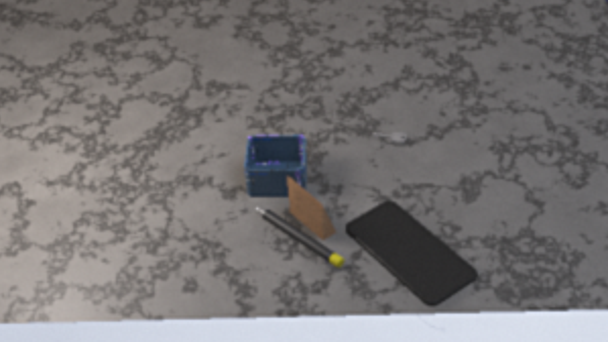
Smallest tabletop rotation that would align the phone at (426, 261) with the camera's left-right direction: 53 degrees
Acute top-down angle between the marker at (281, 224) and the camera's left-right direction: 43 degrees
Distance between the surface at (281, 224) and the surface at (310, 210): 40 millimeters
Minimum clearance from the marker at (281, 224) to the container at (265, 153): 23 millimeters
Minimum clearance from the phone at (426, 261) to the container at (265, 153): 75 millimeters
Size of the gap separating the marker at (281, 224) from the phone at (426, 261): 31 millimeters
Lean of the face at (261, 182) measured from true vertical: 0 degrees
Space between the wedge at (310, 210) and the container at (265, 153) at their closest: 13 millimeters
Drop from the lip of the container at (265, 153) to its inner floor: 43 millimeters
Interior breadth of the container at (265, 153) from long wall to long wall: 59 millimeters
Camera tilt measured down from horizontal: 42 degrees
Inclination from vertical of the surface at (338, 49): 90 degrees
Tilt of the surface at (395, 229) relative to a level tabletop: 0 degrees
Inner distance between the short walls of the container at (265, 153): 67 millimeters
